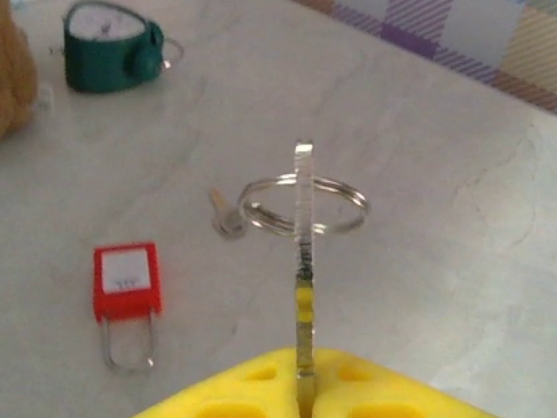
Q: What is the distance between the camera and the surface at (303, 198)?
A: Its depth is about 8.0 cm.
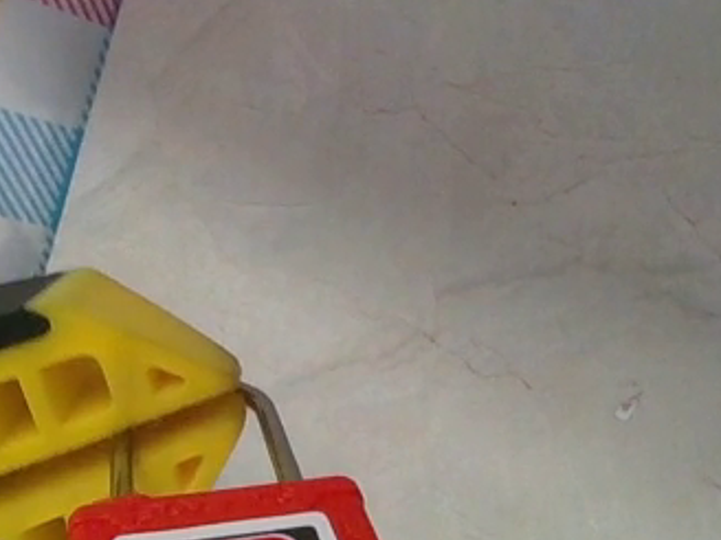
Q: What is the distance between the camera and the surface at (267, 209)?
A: Its depth is about 45.5 cm.
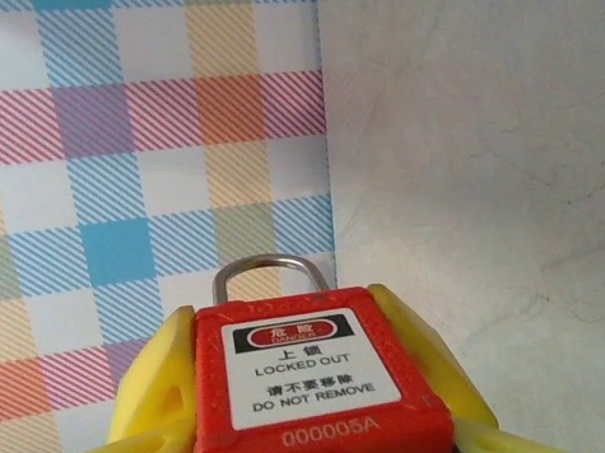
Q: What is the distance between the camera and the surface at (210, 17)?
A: Its depth is about 65.9 cm.
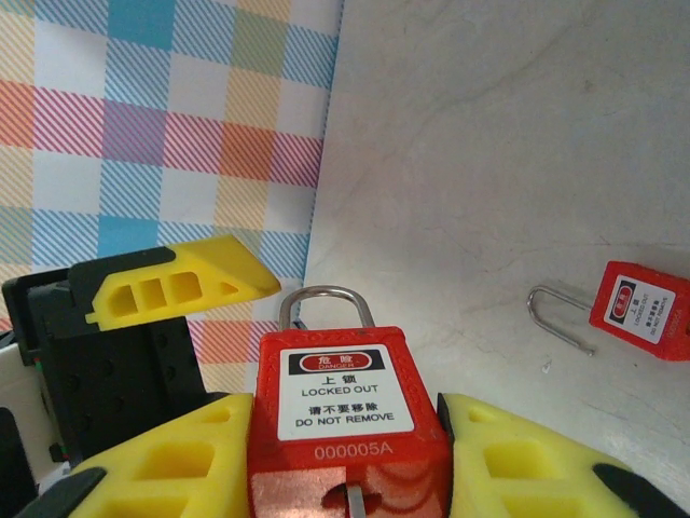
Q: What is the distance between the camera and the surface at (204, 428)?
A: Its depth is about 7.5 cm.
